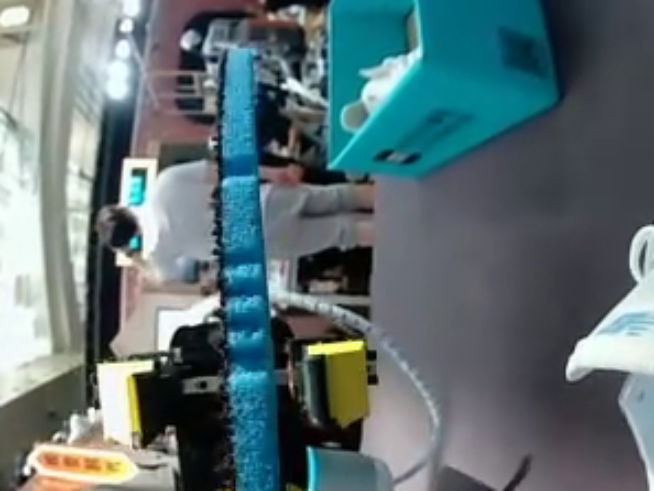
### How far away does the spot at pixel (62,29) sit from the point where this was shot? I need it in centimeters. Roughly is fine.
Around 551 centimeters.

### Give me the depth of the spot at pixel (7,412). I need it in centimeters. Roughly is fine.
Somewhere near 481 centimeters.

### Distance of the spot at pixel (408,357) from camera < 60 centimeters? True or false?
false

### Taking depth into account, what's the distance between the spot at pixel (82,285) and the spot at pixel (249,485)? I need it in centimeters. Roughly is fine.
About 820 centimeters, straight-line.

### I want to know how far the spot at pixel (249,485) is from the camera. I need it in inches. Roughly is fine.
Somewhere near 3 inches.

